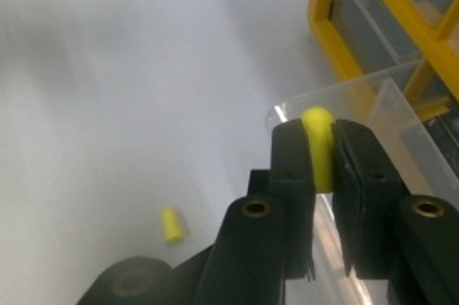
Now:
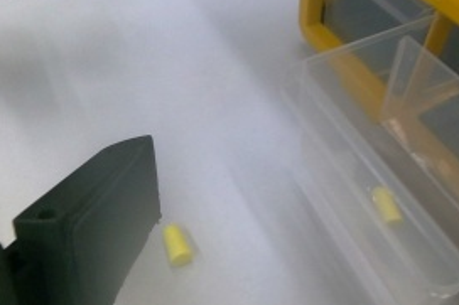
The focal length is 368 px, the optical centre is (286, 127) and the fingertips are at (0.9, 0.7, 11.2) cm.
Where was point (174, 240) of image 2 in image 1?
[169, 221]
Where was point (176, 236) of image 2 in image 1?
[171, 218]
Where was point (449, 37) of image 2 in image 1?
[432, 79]
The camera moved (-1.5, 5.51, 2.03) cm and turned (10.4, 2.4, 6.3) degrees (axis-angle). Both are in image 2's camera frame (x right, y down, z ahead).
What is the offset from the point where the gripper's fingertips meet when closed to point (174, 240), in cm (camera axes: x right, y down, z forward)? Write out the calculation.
Same point in image 1: (169, 221)
Lens distortion: small
Without the rotation = (169, 221) rotated by (-10.4, -2.4, -6.3) degrees = (159, 313)
Shift in y = 313 - 240 = 73 px
Pixels from centre = 313 - 127 = 186 px
Depth = (focal length * move down - pixels from centre * move ahead) / shift = (368 * 5.51 - 186 * 2.03) / 73 = (2027.68 - 377.58) / 73 = 1650.1 / 73 = 22.6 cm
Right of the camera = (x - centre x) * depth / focal length = (174 - 286) * 22.6 / 368 = -6.9 cm
Down from the camera = (y - centre y) * depth / focal length = (240 - 127) * 22.6 / 368 = 6.9 cm
From the fingertips = (right, down, depth) - fingertips = (-6.9, 6.9, 22.6) - (0.9, 0.7, 11.2) = (-7.8, 6.2, 11.4) cm
If I closed now, would that point be between the fingertips? no
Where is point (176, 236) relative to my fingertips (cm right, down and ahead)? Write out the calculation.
Same point in image 1: (171, 218)
Lens distortion: small
Without the rotation = (171, 218) rotated by (-10.4, -2.4, -6.3) degrees = (161, 309)
Shift in y = 309 - 236 = 73 px
Pixels from centre = 309 - 127 = 182 px
Depth = (focal length * move down - pixels from centre * move ahead) / shift = (368 * 5.51 - 182 * 2.03) / 73 = (2027.68 - 369.46) / 73 = 1658.22 / 73 = 22.7 cm
Right of the camera = (x - centre x) * depth / focal length = (176 - 286) * 22.7 / 368 = -6.8 cm
Down from the camera = (y - centre y) * depth / focal length = (236 - 127) * 22.7 / 368 = 6.7 cm
From the fingertips = (right, down, depth) - fingertips = (-6.8, 6.7, 22.7) - (0.9, 0.7, 11.2) = (-7.7, 6.0, 11.5) cm
If I closed now, would that point be between the fingertips? no
